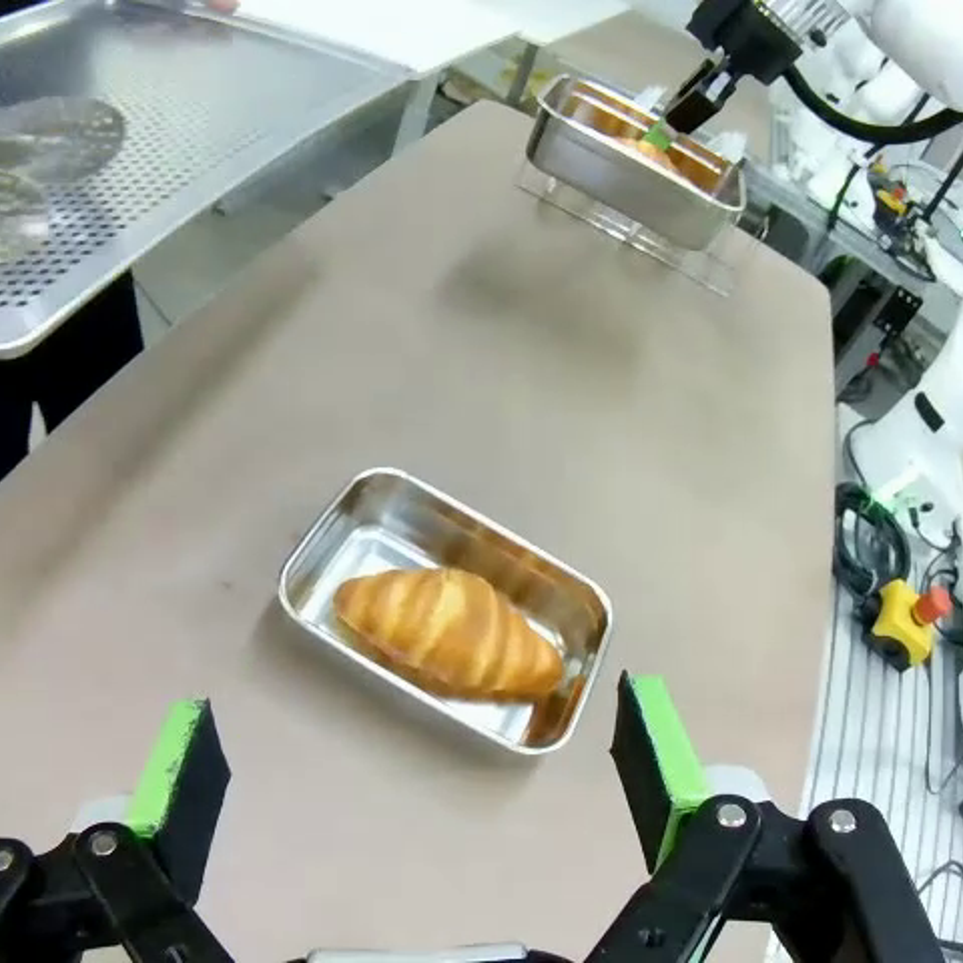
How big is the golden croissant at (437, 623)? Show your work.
True span ≈ 13.6 cm
Endpoints: (365, 578), (549, 693)
Span in pixels = √((549 − 365)² + (693 − 578)²) = 217 px
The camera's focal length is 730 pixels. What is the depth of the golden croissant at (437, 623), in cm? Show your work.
Distance = focal length × true span ÷ span in pixels = 730 × 13.6 ÷ 217 = 45.8 cm
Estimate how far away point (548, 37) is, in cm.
166.8
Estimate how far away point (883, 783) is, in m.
0.62
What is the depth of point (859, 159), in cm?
148.8
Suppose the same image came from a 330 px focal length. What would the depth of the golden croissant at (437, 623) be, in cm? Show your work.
Distance = focal length × true span ÷ span in pixels = 330 × 13.6 ÷ 217 = 20.7 cm
